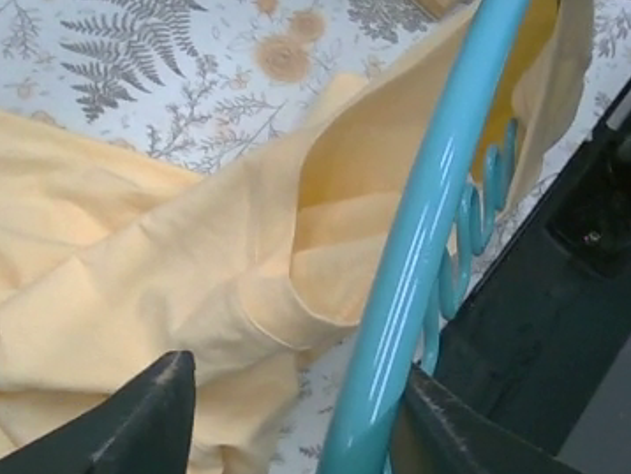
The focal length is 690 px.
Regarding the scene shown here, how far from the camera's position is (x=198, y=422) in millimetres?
387

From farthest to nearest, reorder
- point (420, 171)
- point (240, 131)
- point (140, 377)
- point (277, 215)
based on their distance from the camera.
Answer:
point (240, 131) > point (277, 215) > point (420, 171) > point (140, 377)

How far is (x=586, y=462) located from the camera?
0.51 metres

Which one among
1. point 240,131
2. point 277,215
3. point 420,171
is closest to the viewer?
point 420,171

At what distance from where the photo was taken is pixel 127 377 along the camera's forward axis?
0.39m

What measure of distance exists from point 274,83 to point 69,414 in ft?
1.00

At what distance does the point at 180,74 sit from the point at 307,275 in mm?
255

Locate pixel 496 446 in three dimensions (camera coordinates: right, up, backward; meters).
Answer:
(0.024, -0.028, -0.092)

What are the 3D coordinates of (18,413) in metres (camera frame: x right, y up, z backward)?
(-0.169, -0.100, -0.382)

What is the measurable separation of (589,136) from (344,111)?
0.36 metres

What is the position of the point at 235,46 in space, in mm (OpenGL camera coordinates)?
(-65, 152, -566)

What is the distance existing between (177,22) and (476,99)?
17.91 inches

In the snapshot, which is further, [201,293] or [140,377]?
[201,293]

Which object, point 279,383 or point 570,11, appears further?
point 279,383

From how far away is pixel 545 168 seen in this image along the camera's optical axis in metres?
0.60

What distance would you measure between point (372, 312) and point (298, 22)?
1.631ft

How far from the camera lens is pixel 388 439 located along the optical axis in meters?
0.13

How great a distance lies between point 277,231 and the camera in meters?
0.37

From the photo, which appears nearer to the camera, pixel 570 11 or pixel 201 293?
pixel 570 11

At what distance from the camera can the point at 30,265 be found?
0.43 metres

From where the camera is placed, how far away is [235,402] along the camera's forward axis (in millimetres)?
396

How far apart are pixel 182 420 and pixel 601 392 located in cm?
47.8

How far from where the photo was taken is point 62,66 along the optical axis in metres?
0.52
